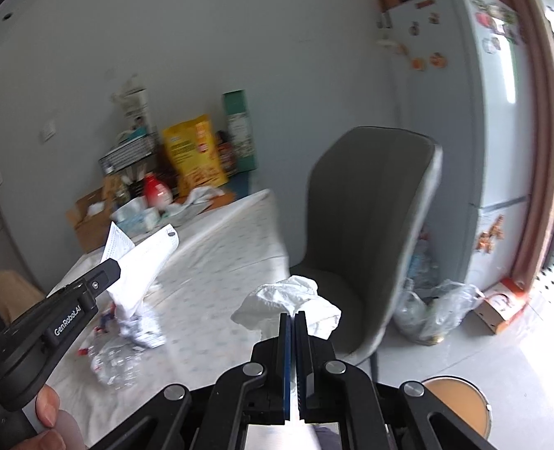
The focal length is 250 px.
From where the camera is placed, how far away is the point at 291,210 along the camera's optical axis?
1256 mm

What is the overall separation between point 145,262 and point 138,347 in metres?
0.158

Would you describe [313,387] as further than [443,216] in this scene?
No

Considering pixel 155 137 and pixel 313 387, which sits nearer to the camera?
pixel 313 387

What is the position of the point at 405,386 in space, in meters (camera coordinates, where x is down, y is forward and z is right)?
(0.048, 0.057, 0.039)

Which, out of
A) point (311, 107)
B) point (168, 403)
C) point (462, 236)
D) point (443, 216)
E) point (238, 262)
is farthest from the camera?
point (311, 107)

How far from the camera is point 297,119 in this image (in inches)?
42.40

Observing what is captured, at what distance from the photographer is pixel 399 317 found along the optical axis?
3.059ft

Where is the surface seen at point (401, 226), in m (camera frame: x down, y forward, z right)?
(-0.002, 0.406, 0.217)

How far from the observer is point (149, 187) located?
79.4 centimetres

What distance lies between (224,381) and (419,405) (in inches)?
2.31

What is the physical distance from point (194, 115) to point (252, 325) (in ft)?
3.638

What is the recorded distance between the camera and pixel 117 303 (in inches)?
7.04

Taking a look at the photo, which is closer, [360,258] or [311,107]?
[360,258]

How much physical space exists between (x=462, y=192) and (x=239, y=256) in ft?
2.838

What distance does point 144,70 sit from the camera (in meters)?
0.898

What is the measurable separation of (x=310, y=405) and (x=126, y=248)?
8.20 inches

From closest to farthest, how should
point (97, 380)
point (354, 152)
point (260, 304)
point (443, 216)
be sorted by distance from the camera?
1. point (260, 304)
2. point (97, 380)
3. point (354, 152)
4. point (443, 216)

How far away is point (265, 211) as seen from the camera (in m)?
0.635

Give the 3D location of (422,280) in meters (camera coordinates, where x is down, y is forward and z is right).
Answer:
(0.239, 0.993, 0.659)

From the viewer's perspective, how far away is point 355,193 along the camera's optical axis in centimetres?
67.6

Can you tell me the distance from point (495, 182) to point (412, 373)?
2.691 ft

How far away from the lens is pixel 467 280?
85.3cm
